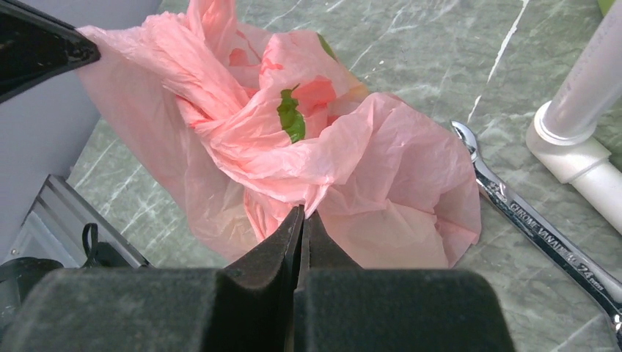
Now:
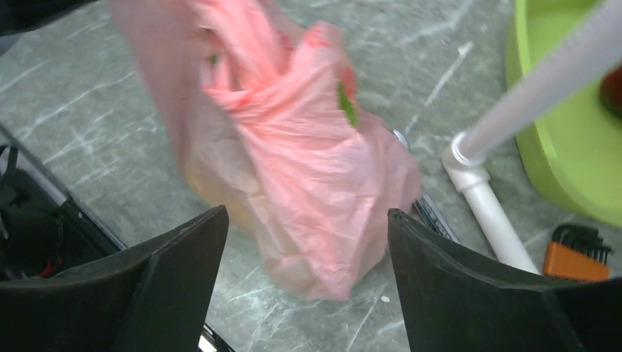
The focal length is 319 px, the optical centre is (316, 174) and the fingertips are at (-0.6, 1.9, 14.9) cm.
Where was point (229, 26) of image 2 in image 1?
[169, 66]
